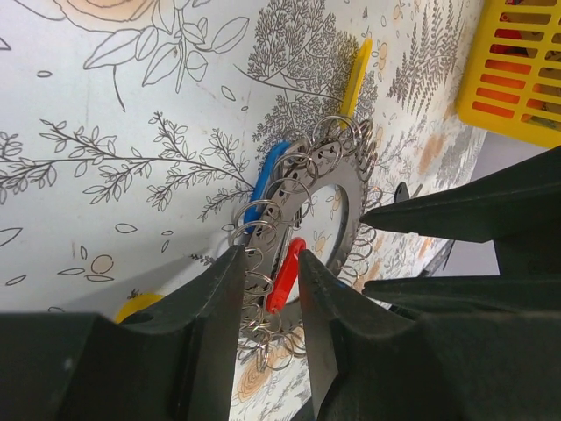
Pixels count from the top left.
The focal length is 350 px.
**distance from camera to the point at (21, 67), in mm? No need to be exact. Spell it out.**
eighty-one millimetres

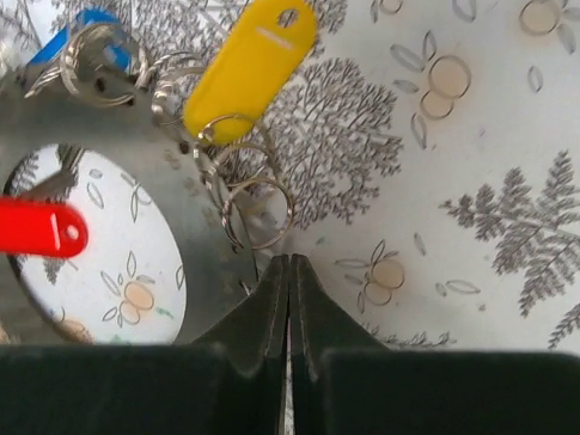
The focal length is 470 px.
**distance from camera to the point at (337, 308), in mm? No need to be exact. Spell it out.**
ninety-nine millimetres

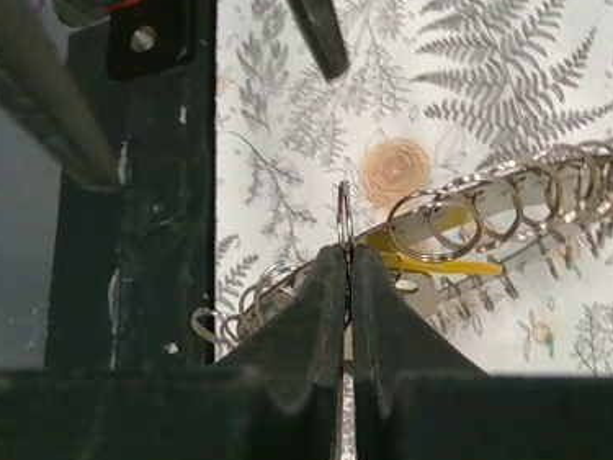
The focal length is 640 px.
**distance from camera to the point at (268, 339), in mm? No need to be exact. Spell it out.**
ninety-two millimetres

